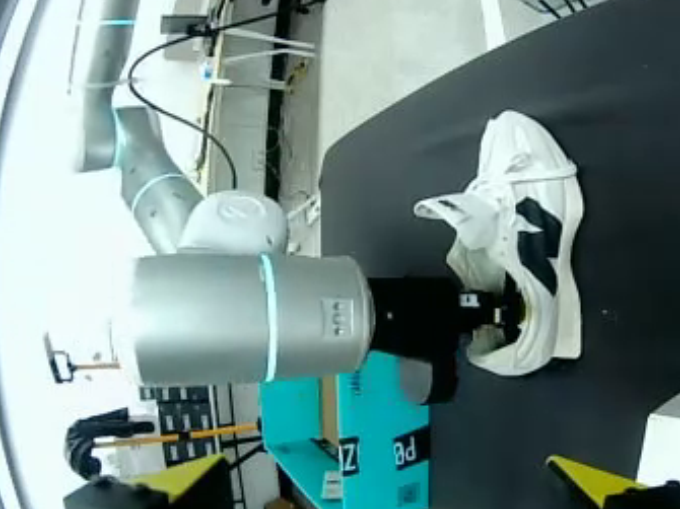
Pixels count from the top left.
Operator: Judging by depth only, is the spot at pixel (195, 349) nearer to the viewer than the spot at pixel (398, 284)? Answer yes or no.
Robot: yes
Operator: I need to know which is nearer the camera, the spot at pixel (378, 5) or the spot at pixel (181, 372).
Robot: the spot at pixel (181, 372)
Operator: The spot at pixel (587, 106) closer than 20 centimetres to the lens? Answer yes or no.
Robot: no
